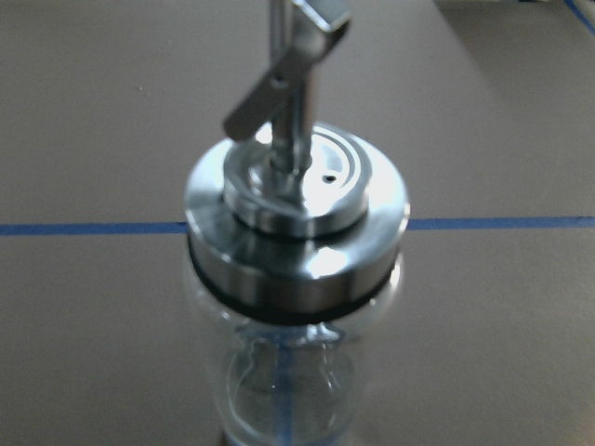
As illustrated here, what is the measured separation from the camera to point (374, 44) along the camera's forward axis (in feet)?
1.617

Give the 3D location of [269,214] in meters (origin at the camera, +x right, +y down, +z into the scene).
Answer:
(-0.010, -0.003, 0.148)

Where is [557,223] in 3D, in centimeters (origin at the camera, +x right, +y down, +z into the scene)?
(19.5, 0.1, 32.3)

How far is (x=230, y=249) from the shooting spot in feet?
0.493

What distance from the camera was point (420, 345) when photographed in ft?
0.831

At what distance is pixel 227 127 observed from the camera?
14.4cm

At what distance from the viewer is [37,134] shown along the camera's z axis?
1.187 ft

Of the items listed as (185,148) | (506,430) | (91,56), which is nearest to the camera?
(506,430)

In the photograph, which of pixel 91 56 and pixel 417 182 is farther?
pixel 91 56

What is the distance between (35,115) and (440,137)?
359 mm

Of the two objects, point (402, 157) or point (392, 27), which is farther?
point (392, 27)

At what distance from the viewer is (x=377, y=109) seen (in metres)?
0.409

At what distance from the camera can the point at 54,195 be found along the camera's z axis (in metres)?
0.317

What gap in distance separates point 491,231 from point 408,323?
0.106 meters

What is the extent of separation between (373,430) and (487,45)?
461 mm

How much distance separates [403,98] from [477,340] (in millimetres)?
253

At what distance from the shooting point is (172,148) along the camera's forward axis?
1.172 ft

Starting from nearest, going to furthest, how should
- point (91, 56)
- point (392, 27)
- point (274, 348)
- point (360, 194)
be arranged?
point (360, 194), point (274, 348), point (91, 56), point (392, 27)

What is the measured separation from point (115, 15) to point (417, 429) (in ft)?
1.753

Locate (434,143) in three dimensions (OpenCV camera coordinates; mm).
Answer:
(120, -69, 379)

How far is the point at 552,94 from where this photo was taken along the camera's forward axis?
44.1 centimetres

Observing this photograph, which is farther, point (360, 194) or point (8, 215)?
point (8, 215)

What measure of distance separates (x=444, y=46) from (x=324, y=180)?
1.374 ft
